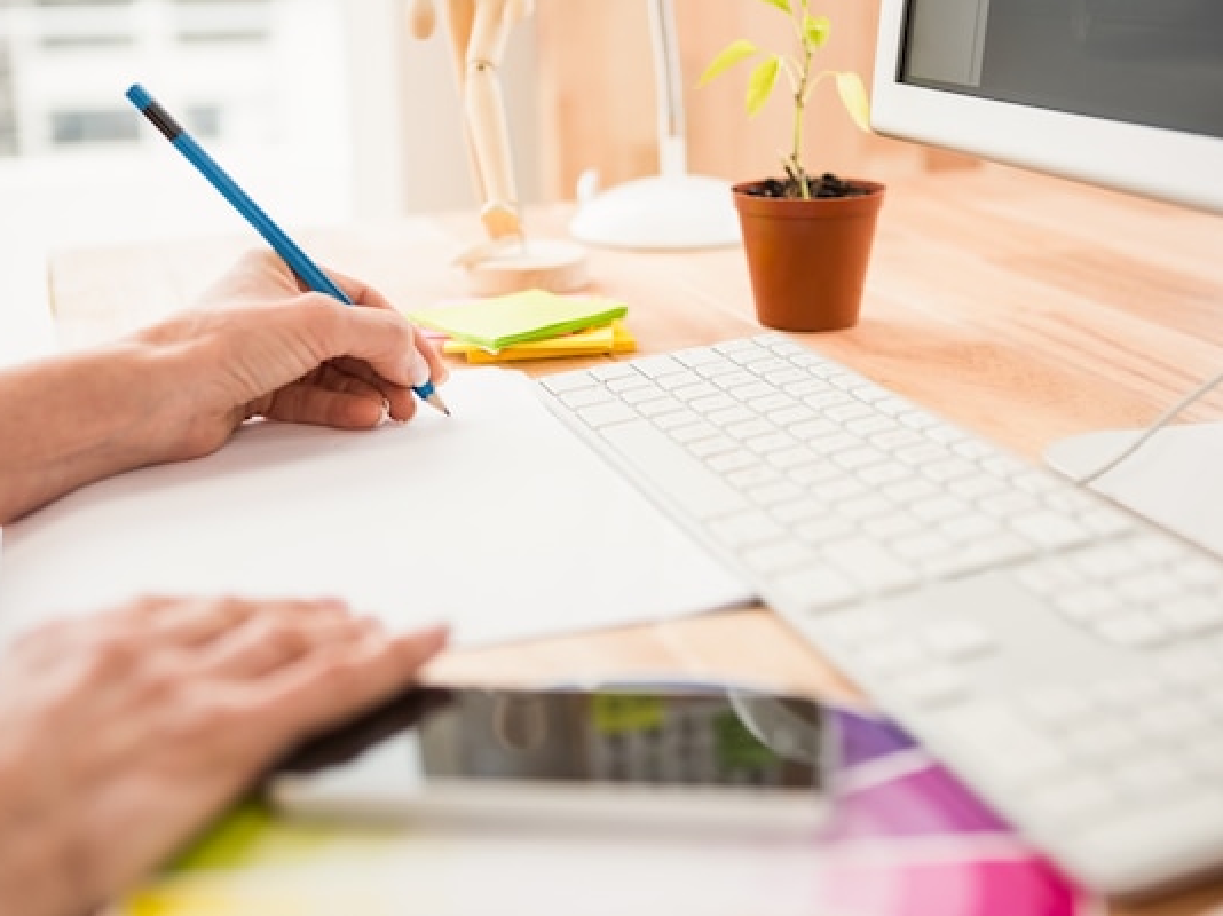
Let's figure out how wide the blue pencil located at (253, 214) is. (in millimetres) No need to be exact. 6 mm.
So how long's the green sticky note located at (518, 317) (millimetres)? No need to be exact. 84 mm.
how far away is the smartphone located at (573, 761) from the camera in this shot
(in millimetres) No need to be exact. 521 mm.
Let me know the length of the smartphone located at (573, 761). (in millimetres) No need to be exact. 135 mm.
The white paper sheet located at (379, 527) and the terracotta pot located at (807, 255): which is further from the camera? The terracotta pot.
What's the camera depth reading for the blue pencil located at (253, 214) (millimetres)? No need to be exact. 777 mm.
